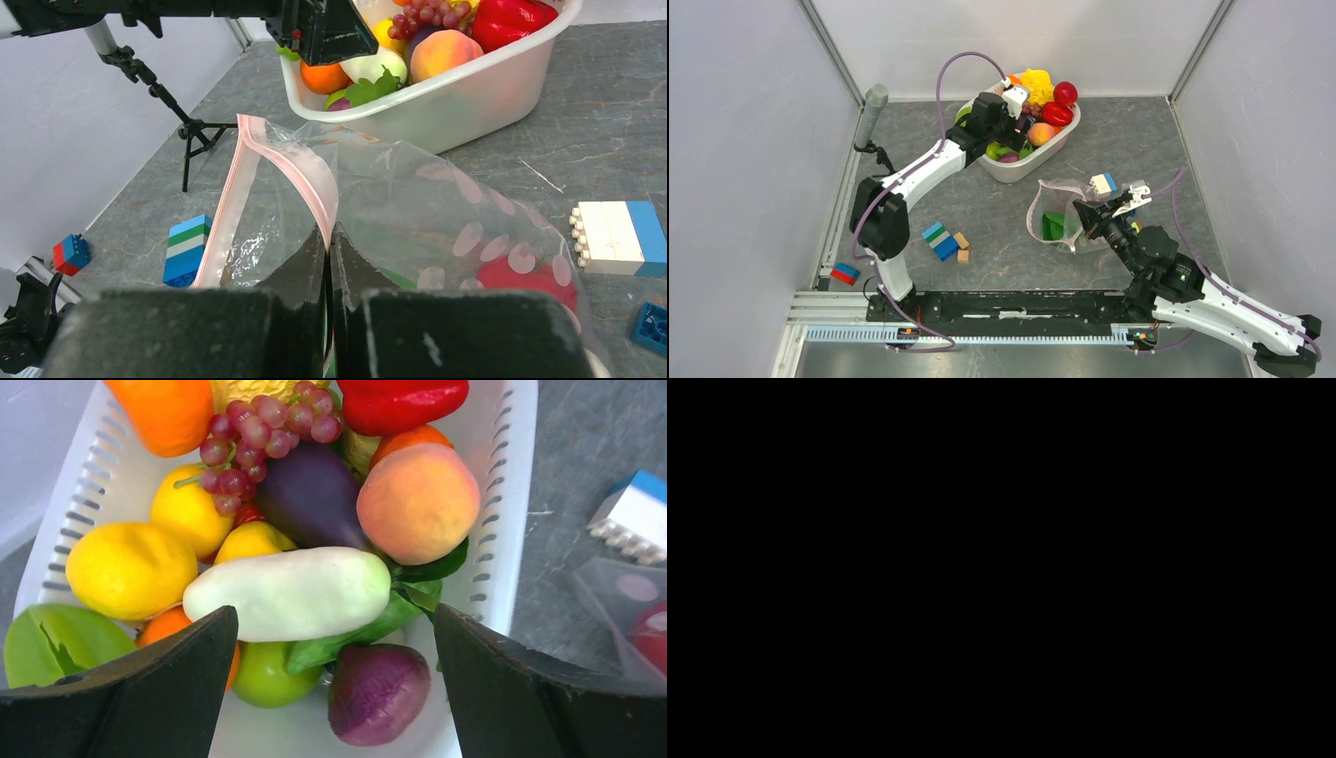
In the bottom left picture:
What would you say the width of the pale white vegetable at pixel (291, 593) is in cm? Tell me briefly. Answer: 5.4 centimeters wide.
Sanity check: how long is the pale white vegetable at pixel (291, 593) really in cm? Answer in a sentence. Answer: I'd put the pale white vegetable at pixel (291, 593) at 12.9 centimeters.
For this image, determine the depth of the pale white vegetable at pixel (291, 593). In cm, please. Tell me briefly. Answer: Looks like 20.0 centimeters.
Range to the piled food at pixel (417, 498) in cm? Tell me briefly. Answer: Roughly 18.9 centimeters from the viewpoint.
